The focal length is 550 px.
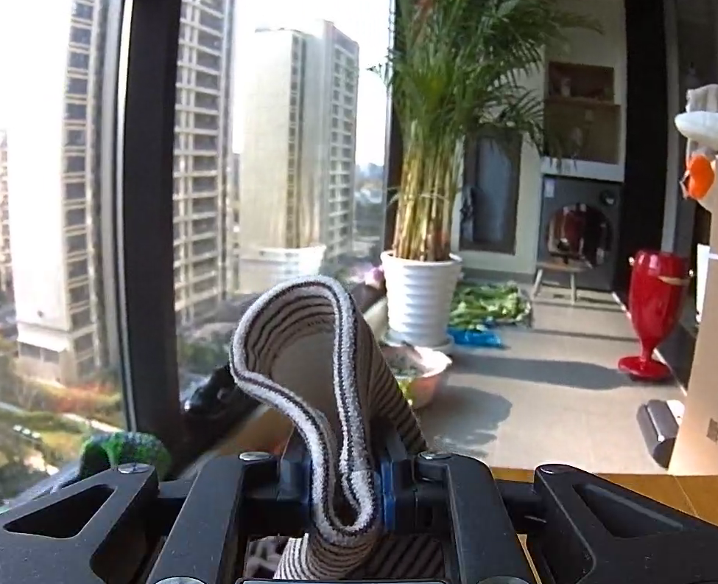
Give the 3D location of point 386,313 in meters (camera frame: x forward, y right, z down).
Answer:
(2.360, 0.119, 0.092)

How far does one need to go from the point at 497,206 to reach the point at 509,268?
1.586ft

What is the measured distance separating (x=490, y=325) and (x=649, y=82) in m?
2.413

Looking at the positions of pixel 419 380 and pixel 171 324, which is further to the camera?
pixel 419 380

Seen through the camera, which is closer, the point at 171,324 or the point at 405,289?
the point at 171,324

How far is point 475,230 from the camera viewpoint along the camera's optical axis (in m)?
4.164

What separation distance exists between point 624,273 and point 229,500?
418.8cm

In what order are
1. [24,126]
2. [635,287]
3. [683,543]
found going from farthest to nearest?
[635,287], [24,126], [683,543]

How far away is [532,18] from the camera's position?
189.7 centimetres

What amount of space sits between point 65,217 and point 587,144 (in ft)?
13.330

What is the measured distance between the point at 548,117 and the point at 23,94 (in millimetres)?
4061

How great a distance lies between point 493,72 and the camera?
2040 mm

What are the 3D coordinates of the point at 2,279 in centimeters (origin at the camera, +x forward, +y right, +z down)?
(71.6, -54.0, -2.1)

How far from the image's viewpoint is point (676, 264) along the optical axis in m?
1.961

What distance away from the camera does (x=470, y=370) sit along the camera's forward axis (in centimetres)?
224.3

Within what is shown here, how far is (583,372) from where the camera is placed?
88.42 inches

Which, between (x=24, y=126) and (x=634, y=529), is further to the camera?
(x=24, y=126)

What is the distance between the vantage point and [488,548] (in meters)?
0.070

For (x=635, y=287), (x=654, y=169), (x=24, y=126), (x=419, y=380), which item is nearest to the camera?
(x=24, y=126)

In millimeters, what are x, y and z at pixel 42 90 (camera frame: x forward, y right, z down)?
(727, -495, -320)

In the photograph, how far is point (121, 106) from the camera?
87.7cm

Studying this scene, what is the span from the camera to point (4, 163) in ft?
2.260

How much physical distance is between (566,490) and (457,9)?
224.3cm
